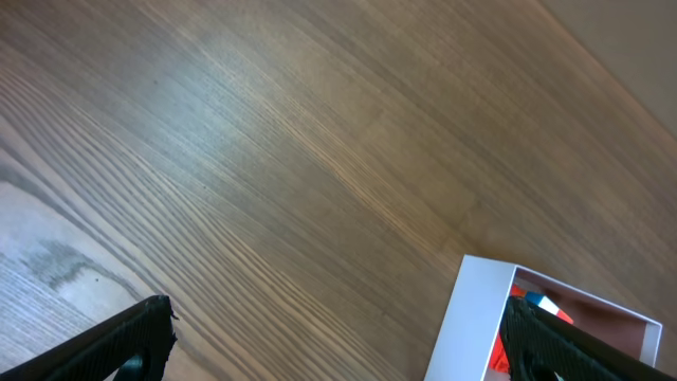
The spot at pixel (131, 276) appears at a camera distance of 14 in.
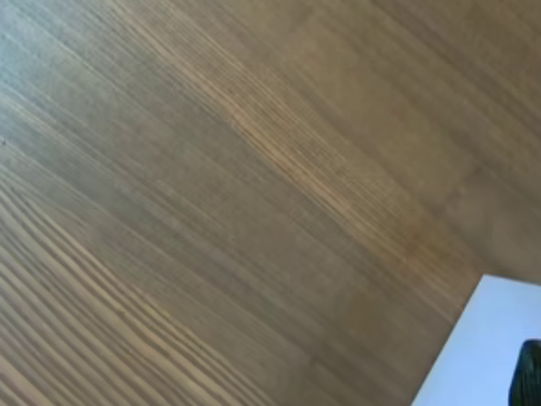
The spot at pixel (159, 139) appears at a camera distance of 15 in.
